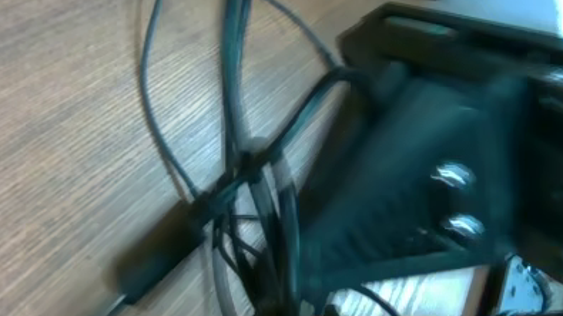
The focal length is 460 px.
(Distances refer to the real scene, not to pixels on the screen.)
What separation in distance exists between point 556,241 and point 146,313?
243mm

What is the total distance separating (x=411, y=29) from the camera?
0.13 meters

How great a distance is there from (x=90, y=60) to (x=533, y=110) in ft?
0.95

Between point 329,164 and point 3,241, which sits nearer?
point 329,164

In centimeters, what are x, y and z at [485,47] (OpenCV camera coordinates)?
(5.3, -2.9, 11.8)

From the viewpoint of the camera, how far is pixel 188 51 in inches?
14.72

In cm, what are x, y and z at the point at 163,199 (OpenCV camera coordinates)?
(-8.1, 2.9, 32.0)

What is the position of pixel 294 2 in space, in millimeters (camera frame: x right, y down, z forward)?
(13, -159, 472)

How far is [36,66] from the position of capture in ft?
0.98

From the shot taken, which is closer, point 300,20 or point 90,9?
point 90,9

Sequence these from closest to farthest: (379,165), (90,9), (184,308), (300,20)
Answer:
(379,165), (184,308), (90,9), (300,20)

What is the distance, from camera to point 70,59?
1.032ft

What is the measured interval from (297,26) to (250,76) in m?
0.10

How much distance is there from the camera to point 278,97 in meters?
0.42

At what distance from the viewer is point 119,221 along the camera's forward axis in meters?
0.30

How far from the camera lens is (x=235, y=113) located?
1.252 feet

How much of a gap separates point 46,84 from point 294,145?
0.646 feet

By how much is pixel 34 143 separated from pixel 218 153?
0.13 meters

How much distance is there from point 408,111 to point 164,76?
274 millimetres

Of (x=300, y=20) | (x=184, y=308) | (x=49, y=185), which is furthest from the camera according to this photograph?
(x=300, y=20)

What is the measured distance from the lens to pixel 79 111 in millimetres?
306

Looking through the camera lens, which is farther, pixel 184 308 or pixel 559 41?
pixel 184 308

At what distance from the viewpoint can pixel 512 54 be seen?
11.6 centimetres
